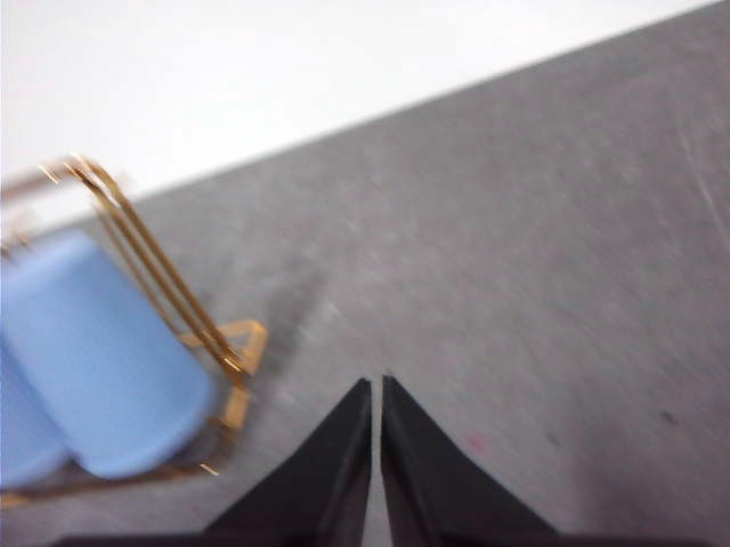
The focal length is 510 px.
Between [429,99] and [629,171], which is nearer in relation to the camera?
[629,171]

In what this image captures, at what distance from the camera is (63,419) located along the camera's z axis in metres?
0.269

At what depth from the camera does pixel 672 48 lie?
526 mm

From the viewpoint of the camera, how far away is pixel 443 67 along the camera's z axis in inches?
25.31

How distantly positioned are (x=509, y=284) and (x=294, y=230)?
0.247 metres

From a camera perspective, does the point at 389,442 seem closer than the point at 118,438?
Yes

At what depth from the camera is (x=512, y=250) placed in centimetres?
36.4

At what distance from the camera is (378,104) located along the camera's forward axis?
26.57 inches

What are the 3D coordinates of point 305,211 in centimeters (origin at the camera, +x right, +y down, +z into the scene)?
(-7.2, -6.4, 53.7)

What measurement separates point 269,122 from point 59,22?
0.282m

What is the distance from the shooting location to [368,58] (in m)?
0.643

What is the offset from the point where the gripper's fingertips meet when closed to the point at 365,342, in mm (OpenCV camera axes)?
(-7, 18, 221)

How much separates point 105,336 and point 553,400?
8.92 inches

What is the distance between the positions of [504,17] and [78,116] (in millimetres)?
582

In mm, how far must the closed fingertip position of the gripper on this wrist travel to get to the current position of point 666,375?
187

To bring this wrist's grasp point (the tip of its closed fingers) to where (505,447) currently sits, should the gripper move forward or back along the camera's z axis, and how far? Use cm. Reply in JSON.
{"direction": "forward", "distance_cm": 12.6}

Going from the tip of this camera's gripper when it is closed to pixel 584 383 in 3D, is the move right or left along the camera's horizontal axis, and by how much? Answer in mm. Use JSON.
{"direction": "right", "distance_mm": 105}

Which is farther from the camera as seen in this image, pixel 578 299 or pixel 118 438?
pixel 578 299

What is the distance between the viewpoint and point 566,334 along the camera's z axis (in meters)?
0.289

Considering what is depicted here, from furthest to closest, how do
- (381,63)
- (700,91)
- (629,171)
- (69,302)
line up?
(381,63), (700,91), (629,171), (69,302)

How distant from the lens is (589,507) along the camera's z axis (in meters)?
0.214

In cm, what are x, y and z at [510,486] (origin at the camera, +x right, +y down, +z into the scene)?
(6.2, 9.7, 23.3)

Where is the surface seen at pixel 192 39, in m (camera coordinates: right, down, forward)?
(-0.227, -0.291, 0.646)

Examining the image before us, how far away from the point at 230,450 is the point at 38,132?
65.7 centimetres

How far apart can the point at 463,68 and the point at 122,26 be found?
0.429m

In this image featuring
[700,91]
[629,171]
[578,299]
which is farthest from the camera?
[700,91]

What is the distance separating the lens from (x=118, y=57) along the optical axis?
26.30 inches
